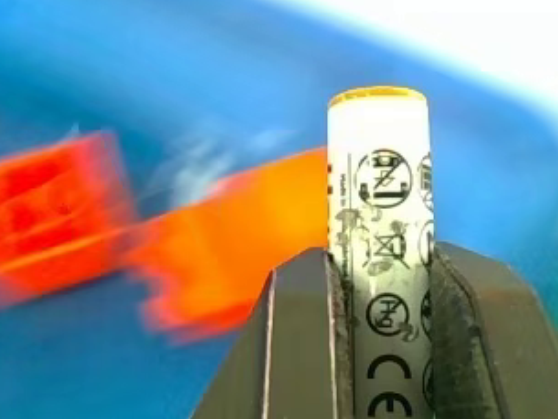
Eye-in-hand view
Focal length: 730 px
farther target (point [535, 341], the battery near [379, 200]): the battery near [379, 200]
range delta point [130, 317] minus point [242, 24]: -43 mm
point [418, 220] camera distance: 93 mm
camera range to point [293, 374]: 68 mm
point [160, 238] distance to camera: 176 mm
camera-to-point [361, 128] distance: 97 mm
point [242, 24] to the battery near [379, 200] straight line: 139 mm
